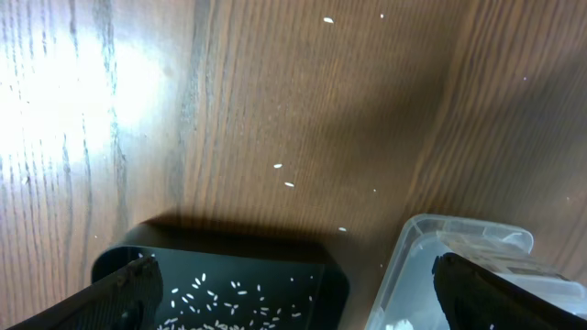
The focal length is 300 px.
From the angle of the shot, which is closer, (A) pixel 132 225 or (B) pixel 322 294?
(A) pixel 132 225

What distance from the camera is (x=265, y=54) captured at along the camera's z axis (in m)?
0.21

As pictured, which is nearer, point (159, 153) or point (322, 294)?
point (159, 153)

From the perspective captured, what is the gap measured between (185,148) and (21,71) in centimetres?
11.3

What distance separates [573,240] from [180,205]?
399 millimetres

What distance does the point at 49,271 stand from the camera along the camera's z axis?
0.793 ft

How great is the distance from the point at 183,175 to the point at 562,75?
32.5cm

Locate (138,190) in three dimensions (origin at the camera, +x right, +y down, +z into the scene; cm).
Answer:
(-12.2, 1.9, 23.0)

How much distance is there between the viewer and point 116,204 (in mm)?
232

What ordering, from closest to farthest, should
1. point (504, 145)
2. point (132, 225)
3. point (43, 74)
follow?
point (43, 74) < point (132, 225) < point (504, 145)

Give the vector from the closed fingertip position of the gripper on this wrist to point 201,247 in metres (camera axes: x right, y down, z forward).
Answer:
(-0.071, 0.029, 0.131)

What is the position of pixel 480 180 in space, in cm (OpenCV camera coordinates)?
(17.0, 1.3, 27.2)

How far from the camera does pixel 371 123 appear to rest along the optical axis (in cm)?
23.9

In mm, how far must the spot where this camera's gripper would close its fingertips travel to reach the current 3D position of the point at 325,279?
197

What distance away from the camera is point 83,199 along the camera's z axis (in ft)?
0.74

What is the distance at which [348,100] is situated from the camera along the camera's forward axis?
0.23 m

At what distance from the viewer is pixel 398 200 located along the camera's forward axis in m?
0.27

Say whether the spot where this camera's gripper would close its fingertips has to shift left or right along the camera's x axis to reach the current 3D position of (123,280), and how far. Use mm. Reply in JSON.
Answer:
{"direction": "left", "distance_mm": 45}

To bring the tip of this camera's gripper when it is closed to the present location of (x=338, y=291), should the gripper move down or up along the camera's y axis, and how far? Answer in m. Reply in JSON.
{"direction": "down", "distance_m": 0.078}

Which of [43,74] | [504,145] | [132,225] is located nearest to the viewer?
[43,74]

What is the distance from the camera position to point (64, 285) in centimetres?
24.8

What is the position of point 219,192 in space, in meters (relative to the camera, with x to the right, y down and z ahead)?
(-0.061, 0.022, 0.240)

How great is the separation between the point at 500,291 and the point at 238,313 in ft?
0.85

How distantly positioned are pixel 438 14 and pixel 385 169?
12.4 centimetres

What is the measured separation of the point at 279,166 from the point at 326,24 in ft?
0.36

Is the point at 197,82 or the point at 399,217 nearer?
the point at 197,82

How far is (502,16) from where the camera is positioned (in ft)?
0.74
